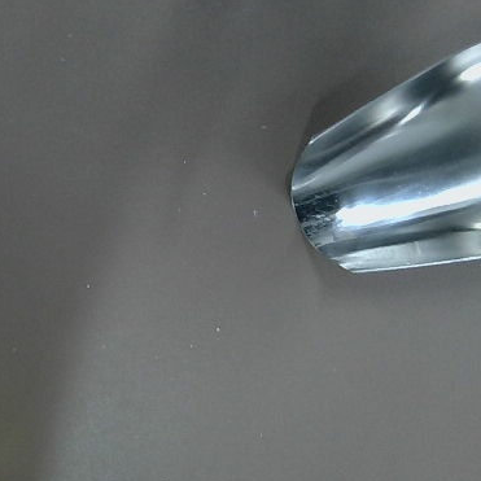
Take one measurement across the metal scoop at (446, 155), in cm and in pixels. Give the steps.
True size ≈ 9.2 cm
Opposite edges: (434, 65), (461, 263)
Size in pixels = √((461 - 434)² + (263 - 65)²) = 200 px
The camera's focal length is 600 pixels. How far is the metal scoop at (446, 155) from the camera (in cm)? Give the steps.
Depth = focal length · true size / size in pixels = 600 · 9.2 / 200 = 27.6 cm
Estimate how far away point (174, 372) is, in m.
0.313
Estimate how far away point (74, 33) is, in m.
0.295
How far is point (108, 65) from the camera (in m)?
0.297
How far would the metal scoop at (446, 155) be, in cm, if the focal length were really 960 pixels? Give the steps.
Depth = focal length · true size / size in pixels = 960 · 9.2 / 200 = 44.2 cm
